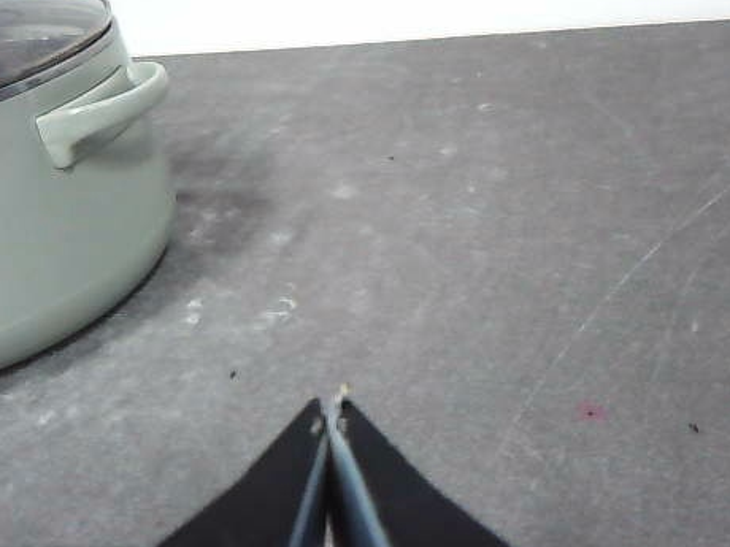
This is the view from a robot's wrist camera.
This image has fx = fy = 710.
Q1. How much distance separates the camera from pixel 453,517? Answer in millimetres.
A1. 88 mm

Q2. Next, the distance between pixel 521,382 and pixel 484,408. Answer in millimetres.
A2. 22 mm

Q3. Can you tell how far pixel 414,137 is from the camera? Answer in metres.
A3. 0.54 m

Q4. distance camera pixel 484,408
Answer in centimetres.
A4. 30 cm

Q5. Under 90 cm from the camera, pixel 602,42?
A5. yes

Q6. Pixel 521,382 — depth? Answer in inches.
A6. 12 in

